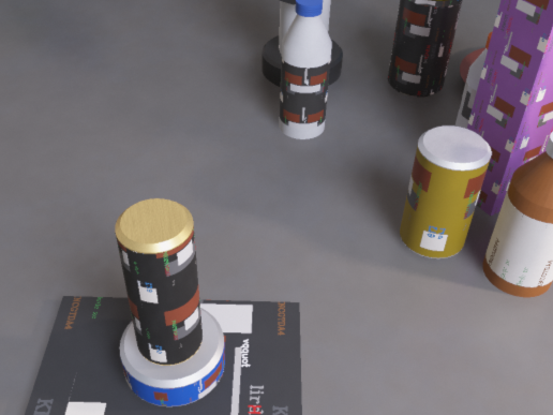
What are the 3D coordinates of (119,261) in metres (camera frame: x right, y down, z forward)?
(-0.158, 0.054, 0.654)

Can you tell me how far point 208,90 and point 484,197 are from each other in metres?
0.395

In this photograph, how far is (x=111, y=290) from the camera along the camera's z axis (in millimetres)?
626

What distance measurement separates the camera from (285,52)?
0.751 metres

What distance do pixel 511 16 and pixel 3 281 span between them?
1.769ft

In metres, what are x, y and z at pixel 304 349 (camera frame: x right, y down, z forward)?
(0.025, 0.125, 0.581)

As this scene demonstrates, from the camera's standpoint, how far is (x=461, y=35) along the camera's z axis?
3.372 feet

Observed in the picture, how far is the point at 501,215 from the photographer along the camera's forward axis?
61.2cm

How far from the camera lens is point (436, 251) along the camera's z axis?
2.152ft

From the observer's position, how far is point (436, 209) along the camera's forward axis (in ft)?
2.040

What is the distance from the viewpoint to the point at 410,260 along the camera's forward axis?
0.666 m

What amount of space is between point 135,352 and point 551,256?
37.4 cm

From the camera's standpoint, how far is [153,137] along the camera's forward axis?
811mm
